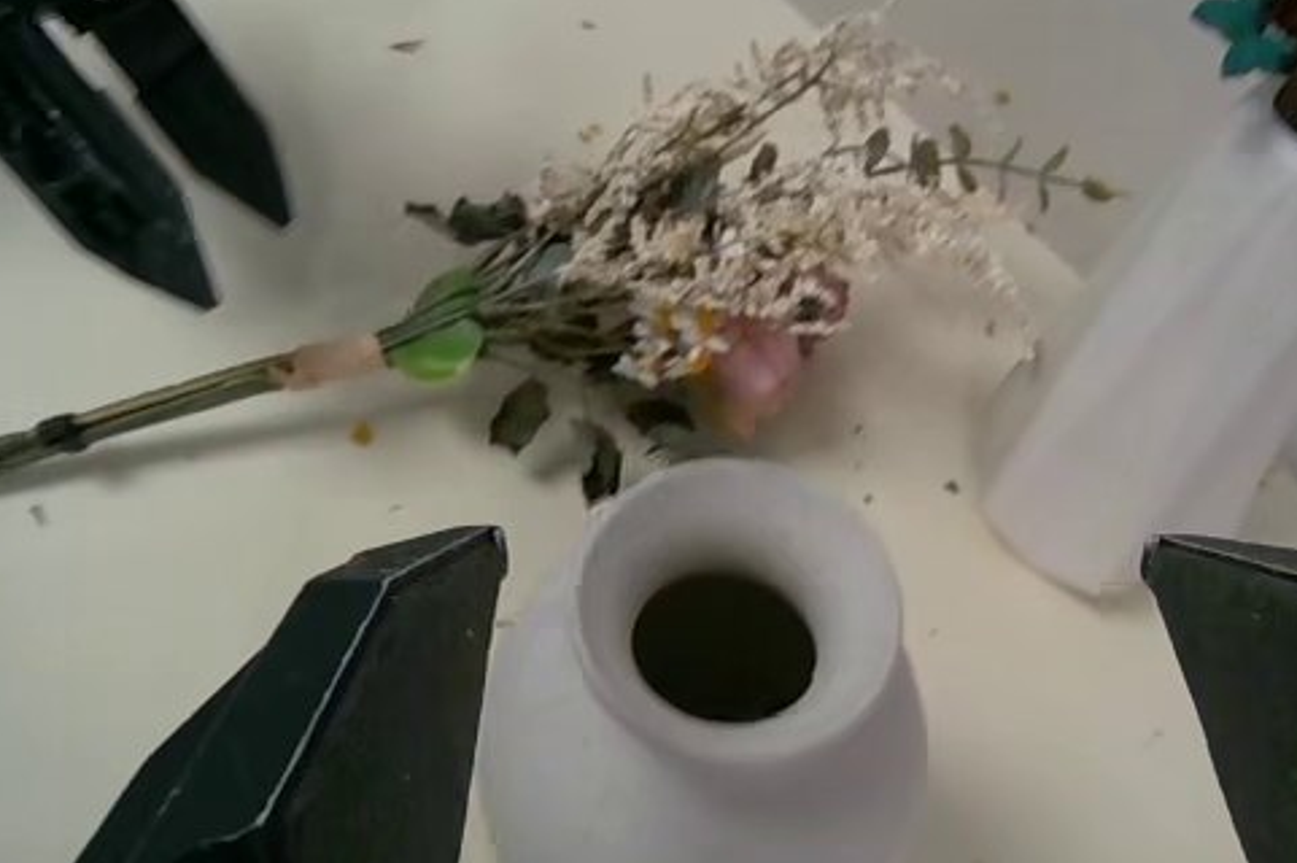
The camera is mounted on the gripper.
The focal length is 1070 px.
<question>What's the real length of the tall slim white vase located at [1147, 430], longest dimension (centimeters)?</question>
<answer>14.4 cm</answer>
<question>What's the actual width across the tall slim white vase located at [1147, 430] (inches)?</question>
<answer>2.5 in</answer>
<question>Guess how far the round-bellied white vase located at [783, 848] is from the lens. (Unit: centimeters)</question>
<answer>16.3 cm</answer>
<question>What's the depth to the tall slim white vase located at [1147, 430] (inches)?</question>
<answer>11.6 in</answer>
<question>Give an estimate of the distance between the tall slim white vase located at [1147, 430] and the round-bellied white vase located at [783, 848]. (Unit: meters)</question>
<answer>0.181 m</answer>
